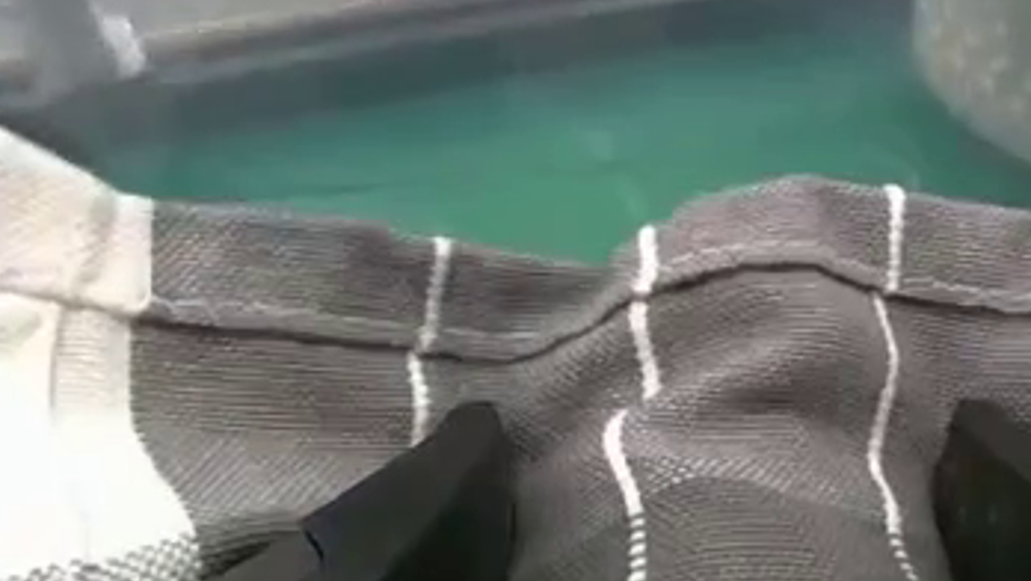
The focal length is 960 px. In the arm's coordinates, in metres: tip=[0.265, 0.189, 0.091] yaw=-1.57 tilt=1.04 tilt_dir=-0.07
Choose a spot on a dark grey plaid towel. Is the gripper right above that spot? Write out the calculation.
Dark grey plaid towel: at (866, 457)
Going straight down, the gripper lands at: (723, 454)
Gap right in the image ≈ 0.016 m
Gap up in the image ≈ 0.000 m
Image right, in the arm's axes = (cos(yaw), sin(yaw)) = (cos(-1.57), sin(-1.57)) = (0.001, -1.000)
Image up, in the arm's axes = (-sin(yaw), cos(yaw)) = (1.000, 0.001)
Move = gap right × image right + gap up × image up = 0.016 × (0.001, -1.000) + 0.000 × (1.000, 0.001) = (0.000, -0.016) m
Goal = tip + move = (0.265, 0.189) + (0.000, -0.016) = (0.265, 0.173) m
Length of the move = √(0.000² + (-0.016)²) = 0.016 m
Lined up (within 0.02 m)? 0.016 < 0.02, so yes
